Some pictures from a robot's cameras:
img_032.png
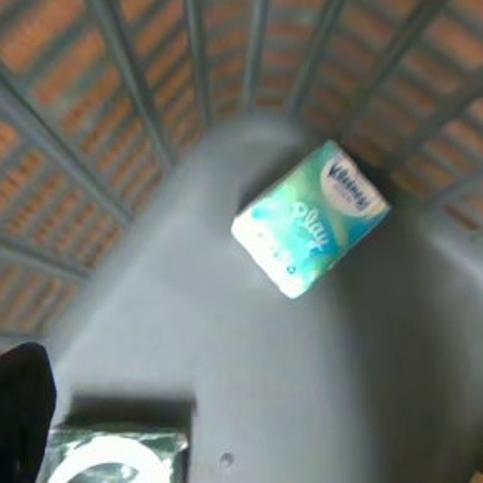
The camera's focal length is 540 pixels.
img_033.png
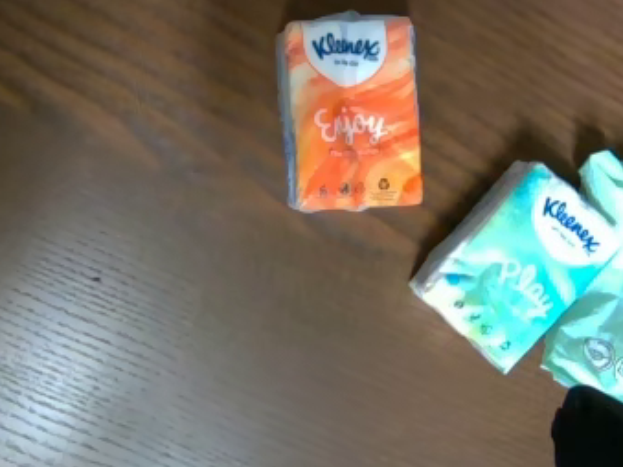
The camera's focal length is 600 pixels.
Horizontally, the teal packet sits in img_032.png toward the right.
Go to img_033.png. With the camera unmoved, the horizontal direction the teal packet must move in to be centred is left.
